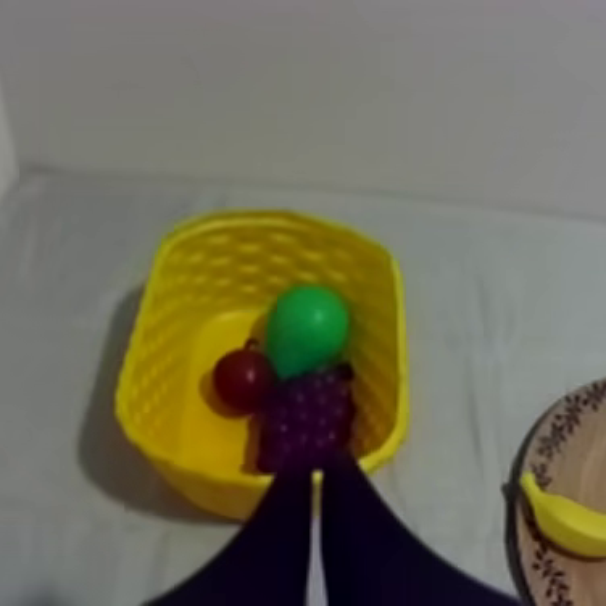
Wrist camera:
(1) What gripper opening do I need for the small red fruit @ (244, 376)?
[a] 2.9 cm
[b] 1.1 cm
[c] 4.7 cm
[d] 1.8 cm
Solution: [c] 4.7 cm
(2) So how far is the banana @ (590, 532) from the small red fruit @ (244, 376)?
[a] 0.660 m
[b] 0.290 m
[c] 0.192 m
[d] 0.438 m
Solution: [b] 0.290 m
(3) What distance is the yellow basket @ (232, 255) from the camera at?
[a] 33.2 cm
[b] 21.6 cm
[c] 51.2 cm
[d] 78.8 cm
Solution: [c] 51.2 cm
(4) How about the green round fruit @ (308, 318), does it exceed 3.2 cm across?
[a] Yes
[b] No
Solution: [a] Yes
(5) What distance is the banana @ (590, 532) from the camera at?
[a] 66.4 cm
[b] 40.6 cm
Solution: [b] 40.6 cm
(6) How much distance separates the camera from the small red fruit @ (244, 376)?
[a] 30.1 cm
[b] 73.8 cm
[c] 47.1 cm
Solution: [c] 47.1 cm
